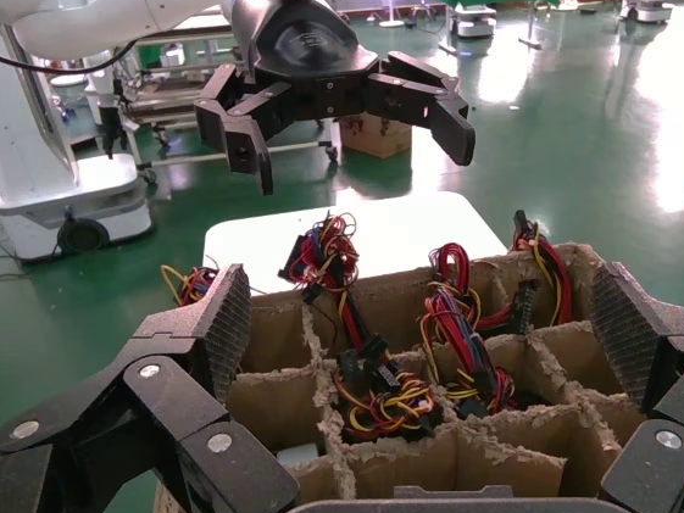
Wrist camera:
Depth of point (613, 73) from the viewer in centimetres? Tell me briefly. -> Close to 457 centimetres.
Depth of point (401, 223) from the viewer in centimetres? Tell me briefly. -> Close to 109 centimetres.
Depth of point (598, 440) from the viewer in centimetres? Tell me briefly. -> Close to 35 centimetres.
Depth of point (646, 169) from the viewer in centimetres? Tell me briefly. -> Close to 302 centimetres.
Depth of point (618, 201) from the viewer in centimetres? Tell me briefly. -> Close to 272 centimetres.
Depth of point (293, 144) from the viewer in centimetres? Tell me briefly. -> Close to 356 centimetres.
